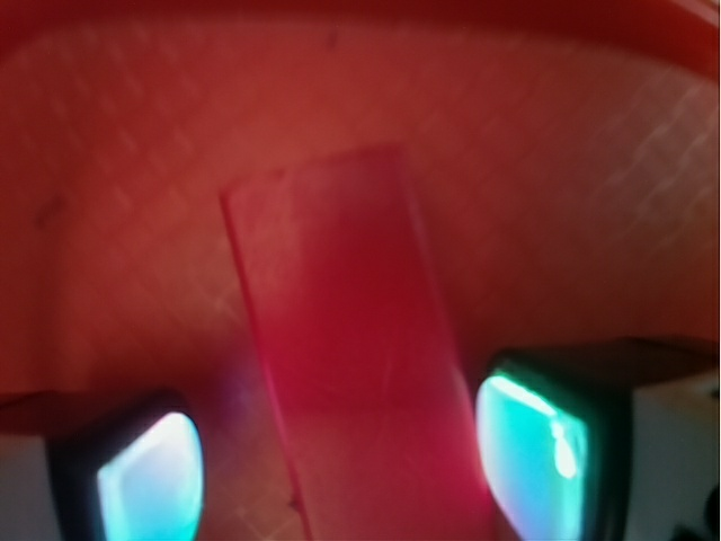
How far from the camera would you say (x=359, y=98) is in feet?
0.230

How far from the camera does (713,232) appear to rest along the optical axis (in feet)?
0.231

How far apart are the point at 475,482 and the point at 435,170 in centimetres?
5.8

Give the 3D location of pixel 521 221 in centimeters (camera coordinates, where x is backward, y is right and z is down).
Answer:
(-7.0, 3.4, -1.0)

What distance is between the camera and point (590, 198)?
70mm

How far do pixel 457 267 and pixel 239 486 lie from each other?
0.061m

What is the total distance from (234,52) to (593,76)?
71 millimetres

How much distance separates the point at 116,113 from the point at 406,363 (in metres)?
0.074

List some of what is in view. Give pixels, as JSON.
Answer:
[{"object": "block", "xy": [343, 349]}]

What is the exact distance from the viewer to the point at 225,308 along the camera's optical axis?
0.072m

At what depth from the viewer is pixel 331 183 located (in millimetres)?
68

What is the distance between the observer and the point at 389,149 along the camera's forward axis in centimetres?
7.0

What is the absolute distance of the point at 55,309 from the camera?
0.072m

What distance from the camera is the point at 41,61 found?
0.232 ft

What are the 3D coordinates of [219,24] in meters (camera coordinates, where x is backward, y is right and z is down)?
(-0.070, -0.024, -0.050)
